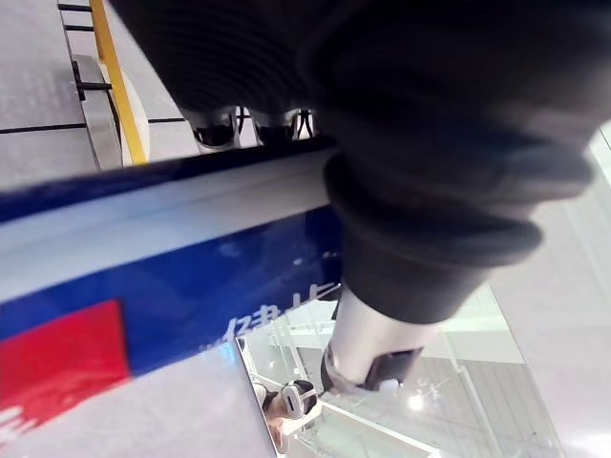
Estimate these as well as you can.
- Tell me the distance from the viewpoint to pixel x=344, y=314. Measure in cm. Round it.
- That's 8 centimeters.
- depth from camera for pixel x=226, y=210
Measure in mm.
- Depth: 74 millimeters.
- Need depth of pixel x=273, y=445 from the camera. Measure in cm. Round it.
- 35 centimeters, roughly.
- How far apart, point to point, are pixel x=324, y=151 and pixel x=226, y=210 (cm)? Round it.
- That's roughly 3 centimeters.
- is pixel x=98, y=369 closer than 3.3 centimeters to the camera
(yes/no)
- no
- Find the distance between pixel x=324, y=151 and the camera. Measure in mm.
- Looks like 82 millimeters.
